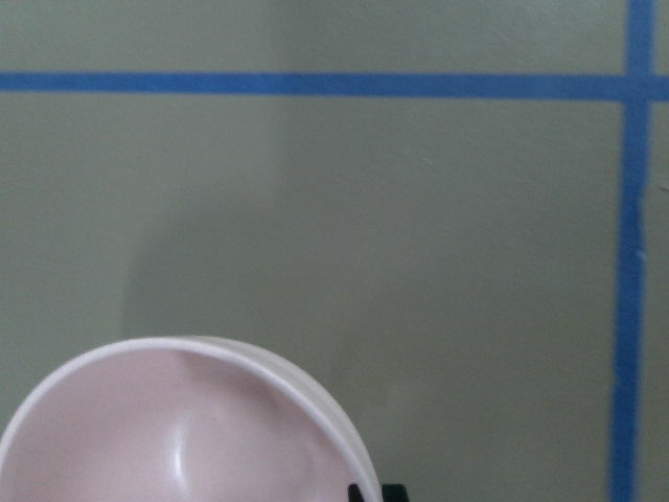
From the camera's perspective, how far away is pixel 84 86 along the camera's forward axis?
224 mm

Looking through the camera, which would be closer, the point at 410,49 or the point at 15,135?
the point at 410,49

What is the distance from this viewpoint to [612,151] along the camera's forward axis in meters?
0.188

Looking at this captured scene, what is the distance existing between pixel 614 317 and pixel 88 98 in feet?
0.807

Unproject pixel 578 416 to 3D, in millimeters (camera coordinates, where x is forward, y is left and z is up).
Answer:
(190, -96, -66)

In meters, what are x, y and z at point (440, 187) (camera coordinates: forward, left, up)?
(0.198, -0.043, 0.025)

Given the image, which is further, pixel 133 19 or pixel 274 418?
pixel 133 19

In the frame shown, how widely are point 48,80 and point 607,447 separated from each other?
0.956ft

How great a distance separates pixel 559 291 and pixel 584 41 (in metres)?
0.099

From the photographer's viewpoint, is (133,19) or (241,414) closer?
(241,414)

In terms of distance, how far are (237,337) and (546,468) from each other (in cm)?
13.9

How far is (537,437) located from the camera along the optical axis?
0.634 ft

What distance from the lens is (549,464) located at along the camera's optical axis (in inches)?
7.60

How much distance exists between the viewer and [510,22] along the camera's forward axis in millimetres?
194

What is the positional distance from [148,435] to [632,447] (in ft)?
0.627

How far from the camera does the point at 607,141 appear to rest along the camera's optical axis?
0.618ft

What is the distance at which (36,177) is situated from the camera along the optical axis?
0.744 feet

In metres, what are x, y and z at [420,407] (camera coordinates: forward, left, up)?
(0.201, -0.036, -0.066)

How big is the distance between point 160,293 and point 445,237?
129mm

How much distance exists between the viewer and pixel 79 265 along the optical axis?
0.225 m

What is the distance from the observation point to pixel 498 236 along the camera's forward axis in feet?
0.634
